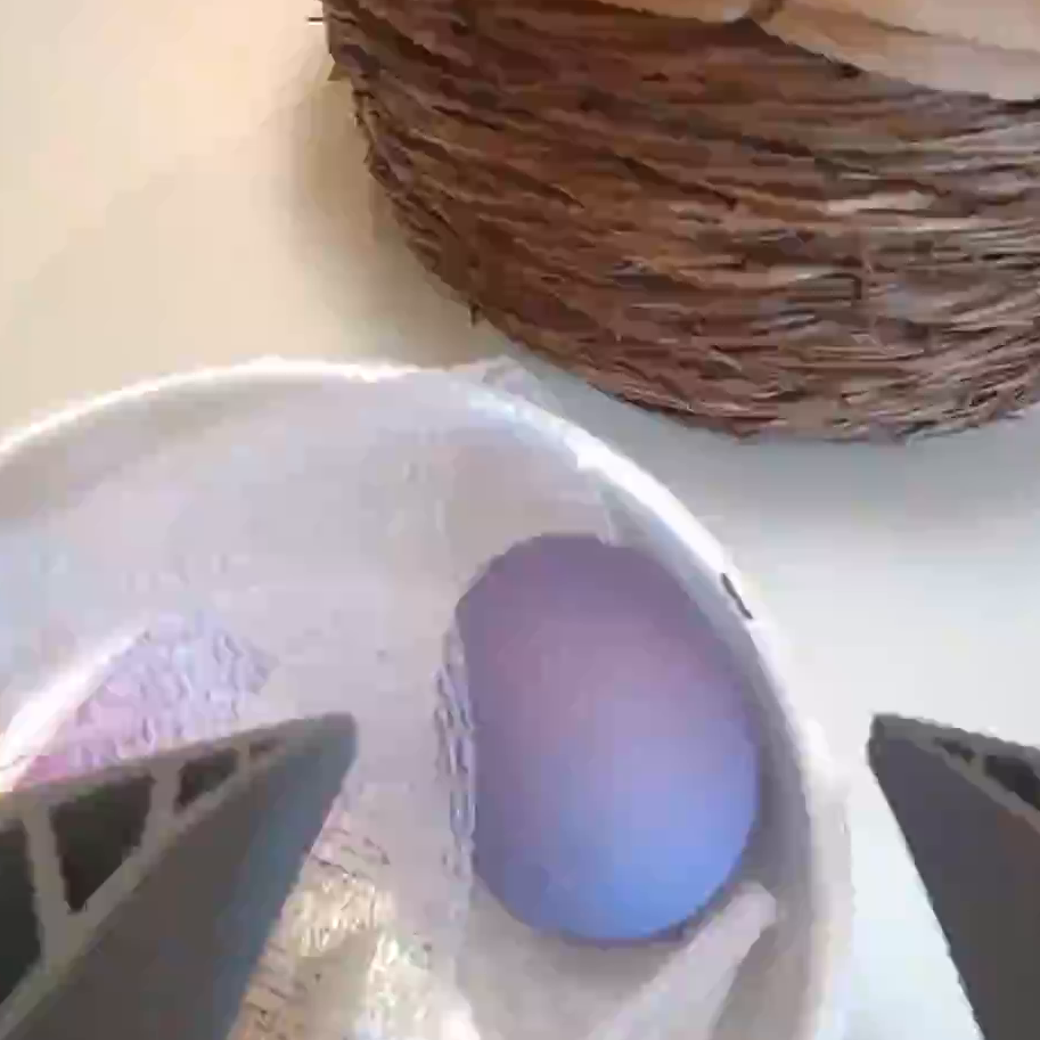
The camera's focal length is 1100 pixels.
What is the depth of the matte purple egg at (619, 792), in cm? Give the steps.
Actual span: about 5.5 cm
Edges: (601, 538), (630, 944)
Span in pixels = sqrt((630 - 601)^2 + (944 - 538)^2) = 407 px
Distance from the camera = focal length * actual span / span in pixels = 1100 * 5.5 / 407 = 14.9 cm
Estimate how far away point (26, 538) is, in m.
0.156
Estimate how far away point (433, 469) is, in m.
0.166
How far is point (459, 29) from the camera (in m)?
0.168
